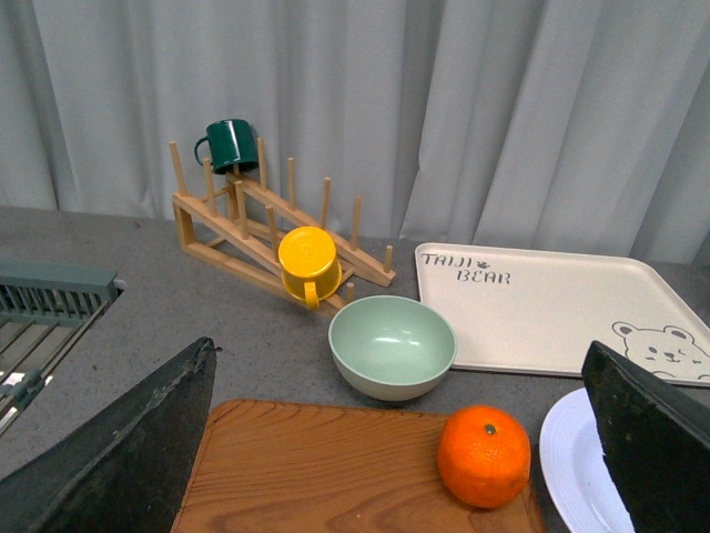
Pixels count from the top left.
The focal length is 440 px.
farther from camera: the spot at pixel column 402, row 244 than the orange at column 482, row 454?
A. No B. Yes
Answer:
B
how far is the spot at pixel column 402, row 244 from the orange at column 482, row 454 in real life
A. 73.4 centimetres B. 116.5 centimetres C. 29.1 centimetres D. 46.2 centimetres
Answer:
D
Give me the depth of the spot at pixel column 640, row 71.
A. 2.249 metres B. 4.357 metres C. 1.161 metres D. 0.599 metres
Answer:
D
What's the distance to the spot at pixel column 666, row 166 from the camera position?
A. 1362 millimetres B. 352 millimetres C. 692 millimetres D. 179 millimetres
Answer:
C
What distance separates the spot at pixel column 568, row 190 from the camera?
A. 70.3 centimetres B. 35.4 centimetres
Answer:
A
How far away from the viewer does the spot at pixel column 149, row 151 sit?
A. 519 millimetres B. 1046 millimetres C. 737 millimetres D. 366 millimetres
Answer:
C
